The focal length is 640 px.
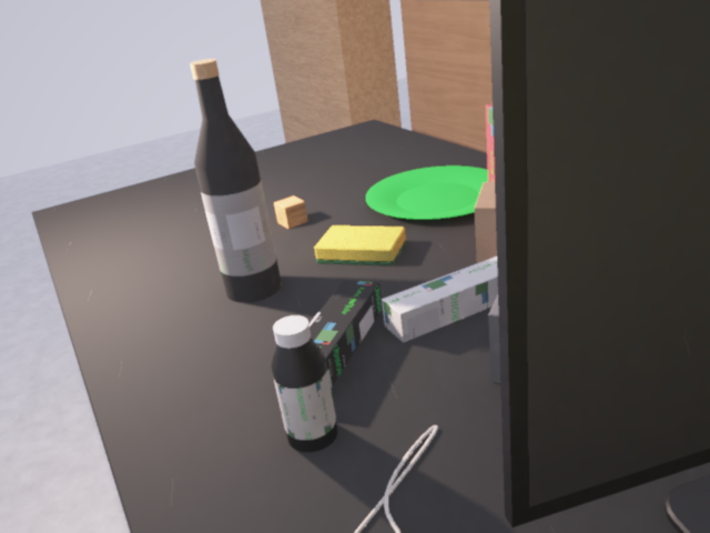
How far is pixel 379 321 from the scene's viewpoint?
76.4 centimetres

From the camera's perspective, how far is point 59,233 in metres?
1.167

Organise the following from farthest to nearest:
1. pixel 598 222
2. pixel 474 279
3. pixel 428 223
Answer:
pixel 428 223
pixel 474 279
pixel 598 222

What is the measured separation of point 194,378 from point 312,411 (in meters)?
0.202

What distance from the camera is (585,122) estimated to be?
236mm

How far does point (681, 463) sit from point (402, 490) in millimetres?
248

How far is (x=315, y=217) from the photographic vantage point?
1.082m

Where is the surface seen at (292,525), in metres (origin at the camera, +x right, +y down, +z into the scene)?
(-0.050, 0.205, 0.510)

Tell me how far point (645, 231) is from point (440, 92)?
1328 mm

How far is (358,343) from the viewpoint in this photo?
2.373ft

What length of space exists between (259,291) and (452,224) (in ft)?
1.060

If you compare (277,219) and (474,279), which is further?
(277,219)

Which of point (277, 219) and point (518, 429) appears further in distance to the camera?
point (277, 219)

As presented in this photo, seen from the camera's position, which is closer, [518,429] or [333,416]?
[518,429]

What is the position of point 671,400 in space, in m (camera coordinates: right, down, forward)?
(0.152, 0.064, 0.310)

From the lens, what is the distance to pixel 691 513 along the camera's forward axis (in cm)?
46.2

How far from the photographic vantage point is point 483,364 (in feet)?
2.178

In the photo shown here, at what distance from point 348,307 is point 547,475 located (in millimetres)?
435

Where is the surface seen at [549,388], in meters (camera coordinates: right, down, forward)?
(0.086, 0.054, 0.285)

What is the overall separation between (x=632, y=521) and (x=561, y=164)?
348 mm

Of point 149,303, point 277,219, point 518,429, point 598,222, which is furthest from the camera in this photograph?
point 277,219

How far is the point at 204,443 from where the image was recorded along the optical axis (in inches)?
24.00

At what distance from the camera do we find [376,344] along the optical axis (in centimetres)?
72.1
